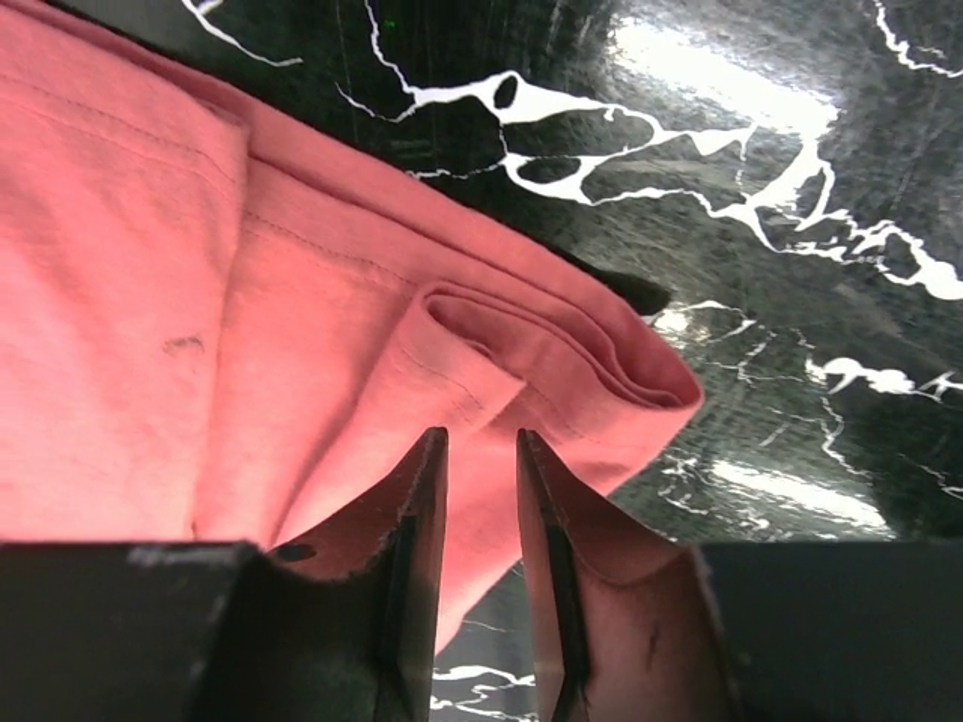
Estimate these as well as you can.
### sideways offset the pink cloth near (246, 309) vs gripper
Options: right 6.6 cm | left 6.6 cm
left 6.6 cm

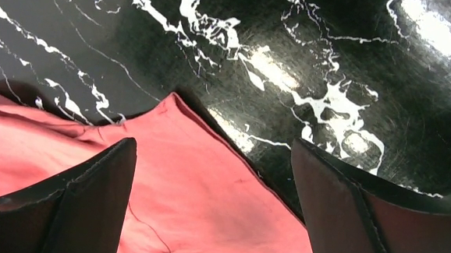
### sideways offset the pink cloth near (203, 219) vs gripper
Left 1.1 cm.

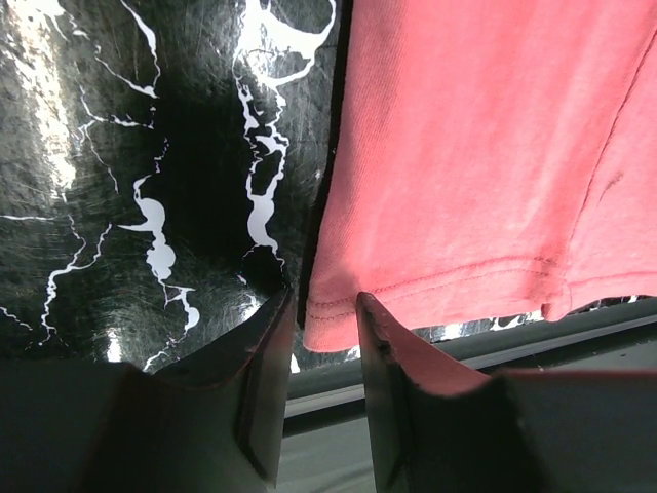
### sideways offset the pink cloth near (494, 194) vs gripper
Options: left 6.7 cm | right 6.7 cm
right 6.7 cm

